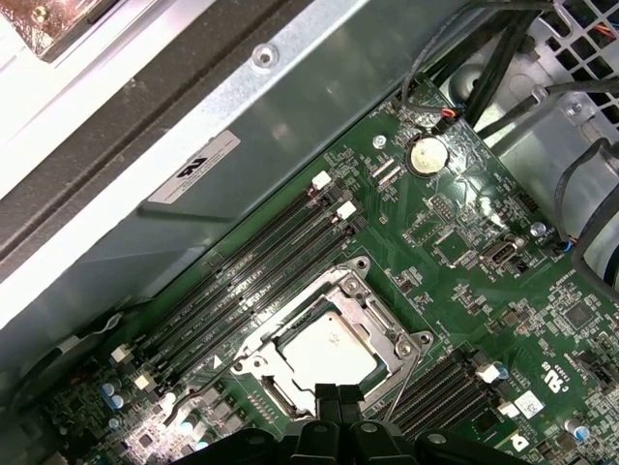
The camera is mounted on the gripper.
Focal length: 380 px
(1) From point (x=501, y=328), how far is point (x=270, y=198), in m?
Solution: 0.150 m.
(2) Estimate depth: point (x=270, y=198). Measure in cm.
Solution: 21.8 cm.
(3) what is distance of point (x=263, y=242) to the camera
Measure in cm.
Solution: 22.0 cm.
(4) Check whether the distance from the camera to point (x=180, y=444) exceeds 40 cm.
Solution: Nope.
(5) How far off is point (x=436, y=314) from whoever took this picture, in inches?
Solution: 8.5 in.
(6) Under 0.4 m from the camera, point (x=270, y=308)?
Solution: Yep.
